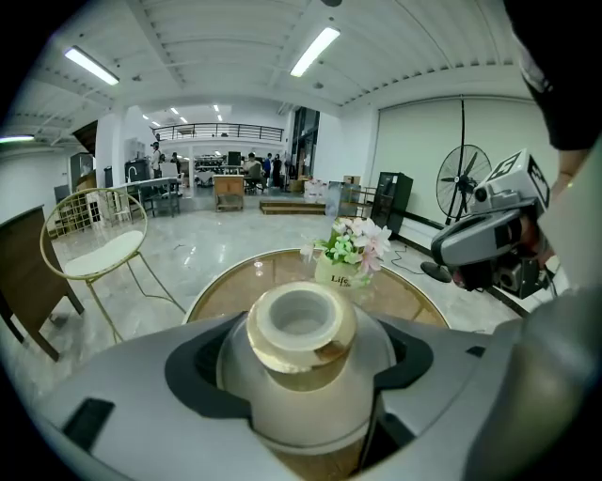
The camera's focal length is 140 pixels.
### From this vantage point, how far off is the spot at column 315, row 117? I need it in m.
4.65 m.

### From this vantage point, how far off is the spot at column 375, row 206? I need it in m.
2.17 m.

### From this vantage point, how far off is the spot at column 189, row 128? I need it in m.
5.45 m.

